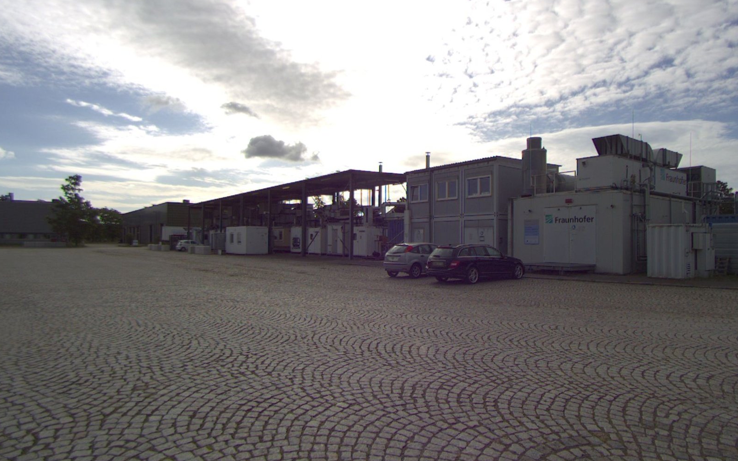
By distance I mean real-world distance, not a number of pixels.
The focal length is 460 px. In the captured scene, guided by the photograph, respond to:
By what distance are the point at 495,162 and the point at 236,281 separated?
49.3 feet

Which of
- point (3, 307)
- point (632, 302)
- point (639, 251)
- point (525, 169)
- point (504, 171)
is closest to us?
point (3, 307)

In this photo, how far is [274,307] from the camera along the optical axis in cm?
913

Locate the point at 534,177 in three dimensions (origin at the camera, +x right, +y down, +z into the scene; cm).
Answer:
(837, -259, 2274)

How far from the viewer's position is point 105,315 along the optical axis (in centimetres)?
798

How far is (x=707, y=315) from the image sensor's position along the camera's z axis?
9.19 m

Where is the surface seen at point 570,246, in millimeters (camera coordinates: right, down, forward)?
(9274, 714, 20694)

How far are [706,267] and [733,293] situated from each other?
7.22 meters

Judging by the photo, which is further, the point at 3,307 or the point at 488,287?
the point at 488,287

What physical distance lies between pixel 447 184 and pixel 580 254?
10466mm

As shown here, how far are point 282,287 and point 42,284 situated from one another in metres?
7.03

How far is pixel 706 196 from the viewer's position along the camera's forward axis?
950 inches

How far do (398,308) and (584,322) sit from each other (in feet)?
11.2

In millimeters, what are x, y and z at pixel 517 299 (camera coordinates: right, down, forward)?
(4013, 1784, 12216)

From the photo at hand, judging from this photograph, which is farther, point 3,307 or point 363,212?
point 363,212

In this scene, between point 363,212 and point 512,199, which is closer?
point 512,199

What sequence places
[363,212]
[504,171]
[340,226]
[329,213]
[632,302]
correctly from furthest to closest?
[329,213]
[340,226]
[363,212]
[504,171]
[632,302]

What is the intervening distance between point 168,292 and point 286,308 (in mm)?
4588

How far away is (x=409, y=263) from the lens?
19598mm

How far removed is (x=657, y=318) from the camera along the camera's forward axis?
8544 mm

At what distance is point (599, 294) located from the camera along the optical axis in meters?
13.1

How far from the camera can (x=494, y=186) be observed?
79.4ft

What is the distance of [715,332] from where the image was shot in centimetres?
692
